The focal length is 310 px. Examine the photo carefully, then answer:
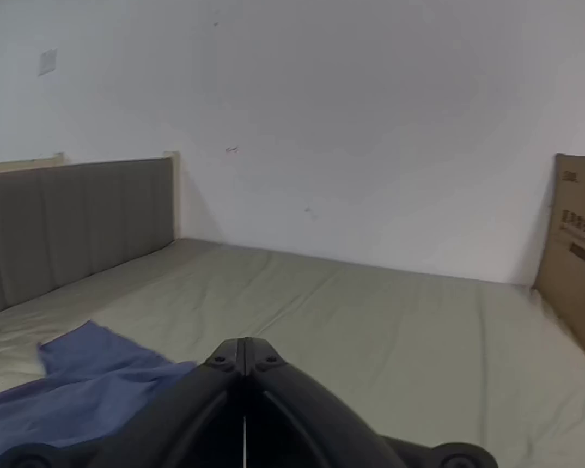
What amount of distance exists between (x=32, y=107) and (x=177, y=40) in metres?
1.282

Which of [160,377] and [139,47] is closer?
[160,377]

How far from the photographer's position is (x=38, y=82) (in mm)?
1371

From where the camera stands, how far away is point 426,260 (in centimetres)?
107.4

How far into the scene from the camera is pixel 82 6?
1.159 m

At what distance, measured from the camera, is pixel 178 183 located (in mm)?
1244

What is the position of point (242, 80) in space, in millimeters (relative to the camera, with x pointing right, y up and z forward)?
(-179, 590, 1084)

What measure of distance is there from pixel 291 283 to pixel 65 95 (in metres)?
1.657

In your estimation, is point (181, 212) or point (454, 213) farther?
point (181, 212)

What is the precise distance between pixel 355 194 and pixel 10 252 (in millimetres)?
1083

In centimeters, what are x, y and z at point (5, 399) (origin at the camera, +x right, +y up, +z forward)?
(-43.9, -28.0, 29.7)

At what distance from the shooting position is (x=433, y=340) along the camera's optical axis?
0.653 metres

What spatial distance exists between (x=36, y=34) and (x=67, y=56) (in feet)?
1.699

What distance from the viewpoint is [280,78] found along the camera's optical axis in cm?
104.7

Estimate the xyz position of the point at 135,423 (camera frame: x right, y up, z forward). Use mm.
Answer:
(-35, -46, 58)

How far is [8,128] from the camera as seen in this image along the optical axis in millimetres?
1560

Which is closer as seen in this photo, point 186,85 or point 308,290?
point 308,290

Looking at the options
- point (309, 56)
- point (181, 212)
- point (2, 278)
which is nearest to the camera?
point (2, 278)

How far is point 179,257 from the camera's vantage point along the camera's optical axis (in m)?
1.057

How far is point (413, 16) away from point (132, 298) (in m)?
1.271

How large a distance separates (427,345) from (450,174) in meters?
0.613

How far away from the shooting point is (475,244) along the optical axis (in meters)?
1.014

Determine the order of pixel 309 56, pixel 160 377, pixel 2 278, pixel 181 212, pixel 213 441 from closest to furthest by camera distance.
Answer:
pixel 213 441 < pixel 160 377 < pixel 2 278 < pixel 309 56 < pixel 181 212
